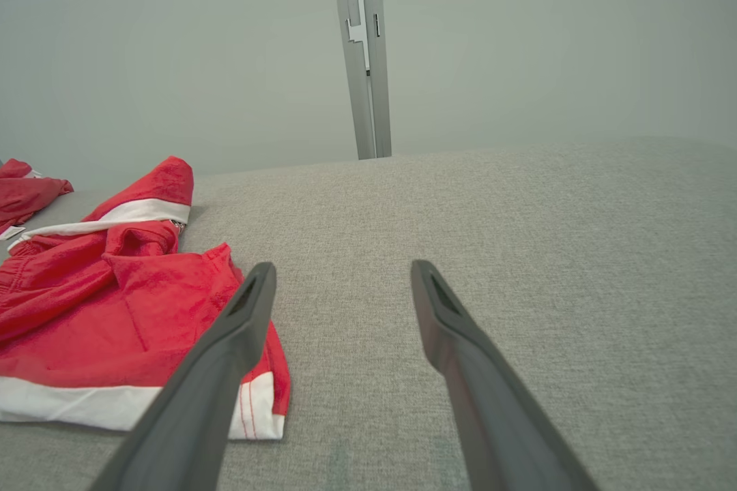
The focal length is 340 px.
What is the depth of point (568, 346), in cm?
17.8
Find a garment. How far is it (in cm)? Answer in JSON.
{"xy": [62, 350], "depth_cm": 23.0}
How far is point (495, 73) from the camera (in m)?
0.604
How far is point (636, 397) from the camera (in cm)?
15.3
